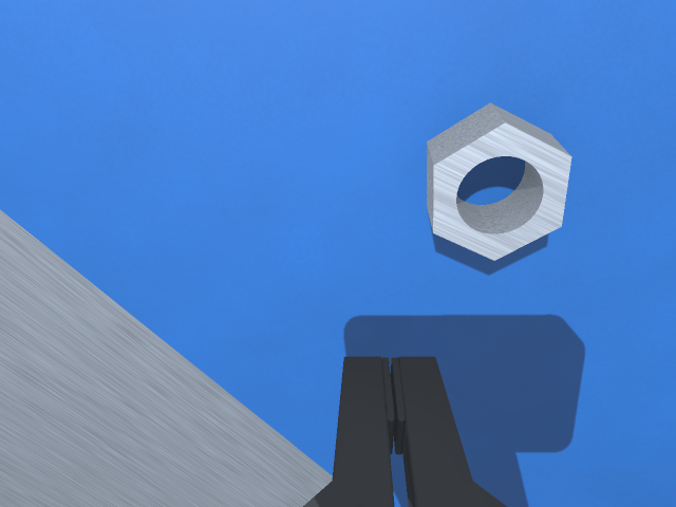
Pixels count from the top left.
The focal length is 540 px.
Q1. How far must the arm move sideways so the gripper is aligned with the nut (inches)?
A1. Right 1.0 in

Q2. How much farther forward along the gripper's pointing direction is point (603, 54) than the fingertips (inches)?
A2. 0.8 in

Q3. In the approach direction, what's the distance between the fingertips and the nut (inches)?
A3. 0.6 in

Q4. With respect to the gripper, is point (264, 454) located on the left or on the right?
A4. Left

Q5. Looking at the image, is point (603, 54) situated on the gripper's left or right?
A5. Right

